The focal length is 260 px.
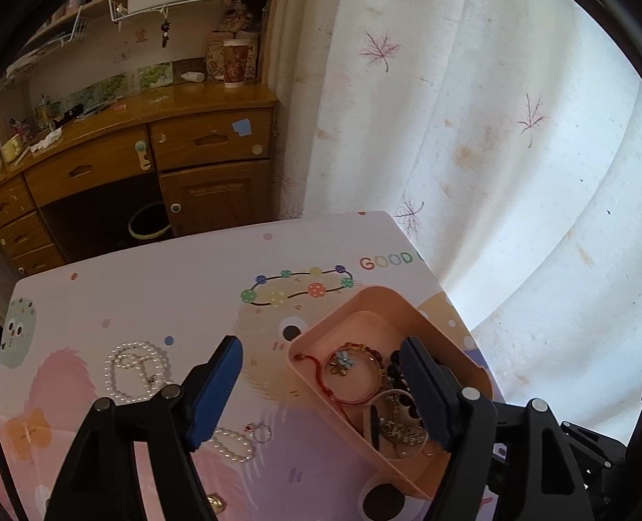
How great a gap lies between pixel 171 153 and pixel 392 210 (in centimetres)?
58.2

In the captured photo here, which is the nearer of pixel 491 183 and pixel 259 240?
pixel 491 183

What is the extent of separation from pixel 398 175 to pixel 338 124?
4.81 inches

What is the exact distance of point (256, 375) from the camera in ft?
0.71

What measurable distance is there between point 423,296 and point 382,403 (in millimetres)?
153

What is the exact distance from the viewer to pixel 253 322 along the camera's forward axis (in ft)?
0.83

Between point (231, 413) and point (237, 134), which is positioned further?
point (237, 134)

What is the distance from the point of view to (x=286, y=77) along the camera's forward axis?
21.67 inches

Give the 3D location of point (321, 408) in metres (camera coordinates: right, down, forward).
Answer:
(0.001, 0.126, 0.196)

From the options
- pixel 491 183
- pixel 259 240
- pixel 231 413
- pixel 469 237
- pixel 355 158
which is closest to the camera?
pixel 231 413

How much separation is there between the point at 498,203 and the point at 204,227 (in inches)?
31.96

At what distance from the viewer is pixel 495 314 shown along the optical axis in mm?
243

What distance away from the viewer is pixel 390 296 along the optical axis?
0.25 meters

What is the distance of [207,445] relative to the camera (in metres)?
0.17

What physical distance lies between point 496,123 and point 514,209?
0.382ft

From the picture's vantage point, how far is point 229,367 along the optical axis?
9.3cm

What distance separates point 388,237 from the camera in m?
0.38

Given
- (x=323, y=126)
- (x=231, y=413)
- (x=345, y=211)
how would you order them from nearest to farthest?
(x=231, y=413)
(x=323, y=126)
(x=345, y=211)

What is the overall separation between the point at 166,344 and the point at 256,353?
0.313 feet

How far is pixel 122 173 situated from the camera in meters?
0.54

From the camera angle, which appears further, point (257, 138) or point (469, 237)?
point (257, 138)

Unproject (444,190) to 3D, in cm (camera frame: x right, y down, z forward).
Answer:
(14.5, -8.4, 27.6)

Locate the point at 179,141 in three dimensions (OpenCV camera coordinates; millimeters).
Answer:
(-368, -318, 561)
